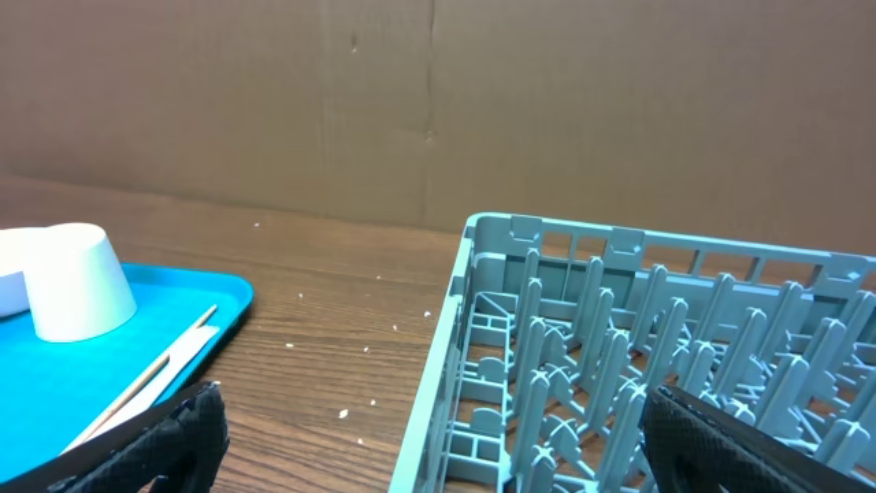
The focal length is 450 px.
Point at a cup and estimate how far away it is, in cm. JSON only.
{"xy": [74, 281], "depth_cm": 36.8}
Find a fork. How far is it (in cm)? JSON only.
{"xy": [151, 370], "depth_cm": 34.0}
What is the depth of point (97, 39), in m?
0.632
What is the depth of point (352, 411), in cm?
33.1
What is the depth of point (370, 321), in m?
0.436
